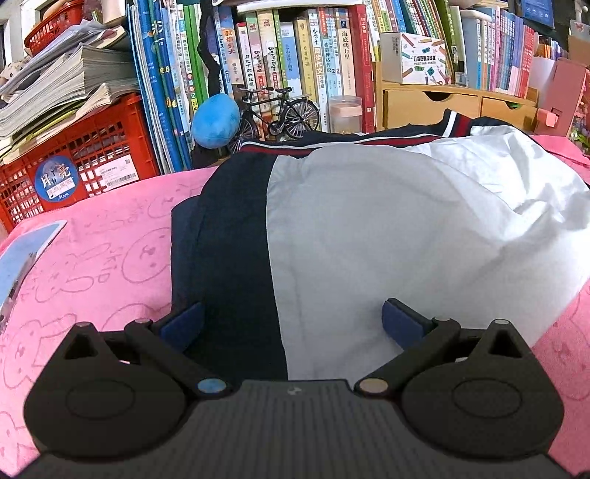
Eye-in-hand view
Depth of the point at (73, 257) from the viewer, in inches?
around 9.0 in
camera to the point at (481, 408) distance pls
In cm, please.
around 4.3 cm
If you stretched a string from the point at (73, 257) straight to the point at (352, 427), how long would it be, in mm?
around 314 mm
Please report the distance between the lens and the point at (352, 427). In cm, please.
around 4.7 cm
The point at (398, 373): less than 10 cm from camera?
yes
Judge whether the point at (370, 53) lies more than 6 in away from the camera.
yes
